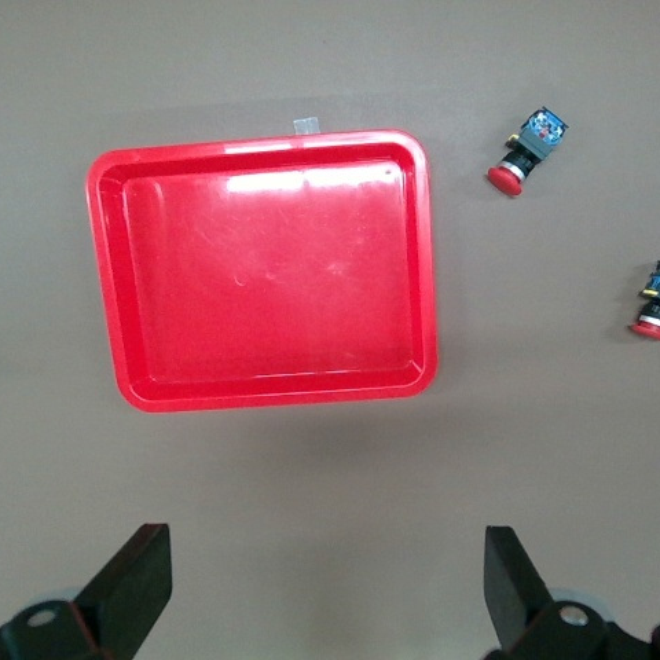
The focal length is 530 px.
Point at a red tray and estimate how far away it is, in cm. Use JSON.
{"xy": [266, 264], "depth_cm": 54.9}
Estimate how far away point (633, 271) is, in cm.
55.0
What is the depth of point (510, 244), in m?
0.545
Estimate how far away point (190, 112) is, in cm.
52.1
